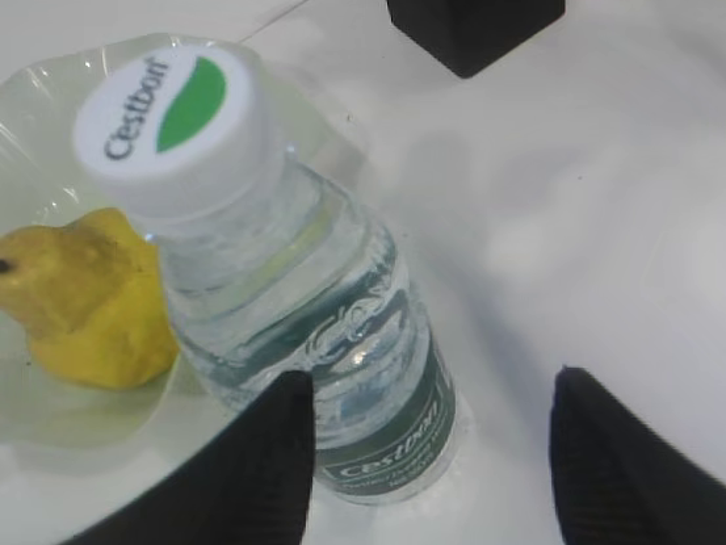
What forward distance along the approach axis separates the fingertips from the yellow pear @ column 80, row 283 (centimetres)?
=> ~11.1 cm
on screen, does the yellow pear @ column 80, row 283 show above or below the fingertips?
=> above
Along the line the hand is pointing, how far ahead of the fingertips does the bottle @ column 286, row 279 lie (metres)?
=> ~0.018 m
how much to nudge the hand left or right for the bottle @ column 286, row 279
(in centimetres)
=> left 2.9 cm
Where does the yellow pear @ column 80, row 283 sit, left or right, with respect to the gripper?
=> left
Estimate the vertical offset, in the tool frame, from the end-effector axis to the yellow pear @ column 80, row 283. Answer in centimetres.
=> down 2.4 cm
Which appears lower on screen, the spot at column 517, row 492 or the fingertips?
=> the spot at column 517, row 492
